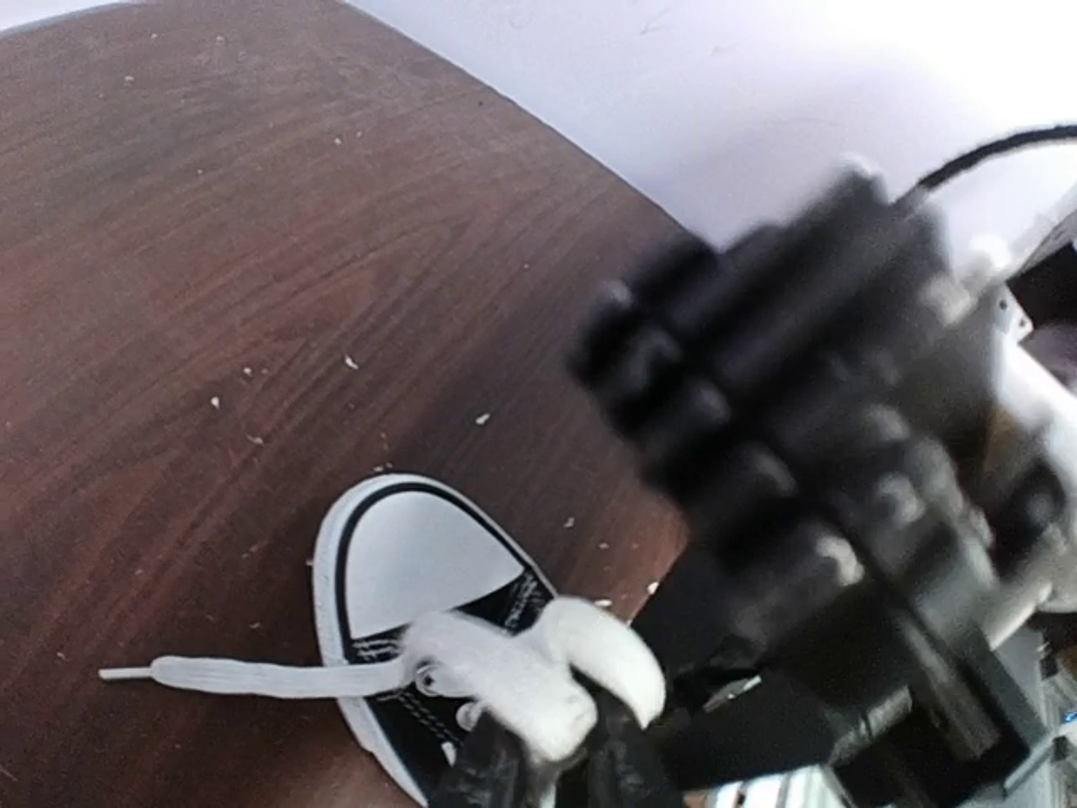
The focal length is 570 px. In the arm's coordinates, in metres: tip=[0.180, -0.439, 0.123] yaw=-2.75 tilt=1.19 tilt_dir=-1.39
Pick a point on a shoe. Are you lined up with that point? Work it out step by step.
Shoe: at (401, 539)
Spot straight below the gripper: (405, 760)
Offset right in the image ≈ -0.021 m
Offset up in the image ≈ 0.065 m
Image right, in the arm's axes = (cos(yaw), sin(yaw)) = (cos(-2.75), sin(-2.75)) = (-0.924, -0.382)
Image up, in the arm's axes = (-sin(yaw), cos(yaw)) = (0.382, -0.924)
Move = offset right × image right + offset up × image up = -0.021 × (-0.924, -0.382) + 0.065 × (0.382, -0.924) = (0.044, -0.052) m
New position = tip + move = (0.180, -0.439) + (0.044, -0.052) = (0.224, -0.491) m
Distance to move = √(0.044² + (-0.052)²) = 0.068 m
Lined up (within 0.02 m)? 0.068 ≥ 0.02, so no
